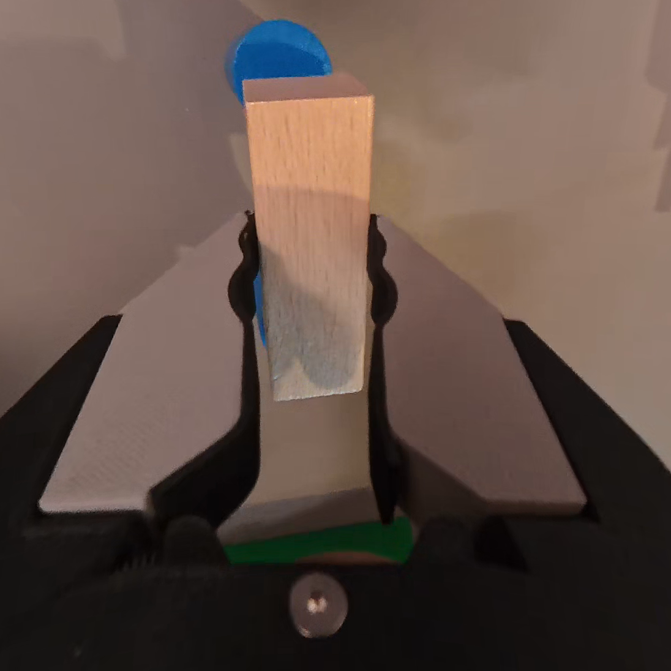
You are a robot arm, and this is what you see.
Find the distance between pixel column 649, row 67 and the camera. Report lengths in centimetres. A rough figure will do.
22

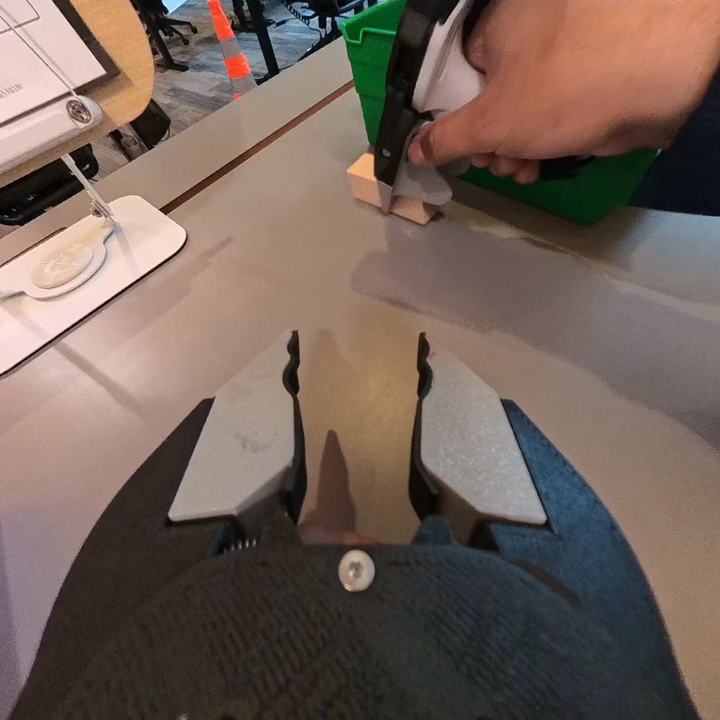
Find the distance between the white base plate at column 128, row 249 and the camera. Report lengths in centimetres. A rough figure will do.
33

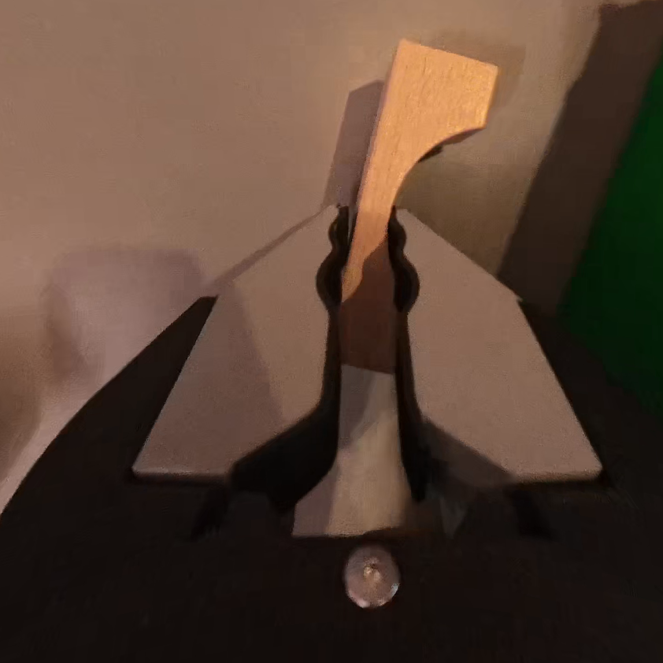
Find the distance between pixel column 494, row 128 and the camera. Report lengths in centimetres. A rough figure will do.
15

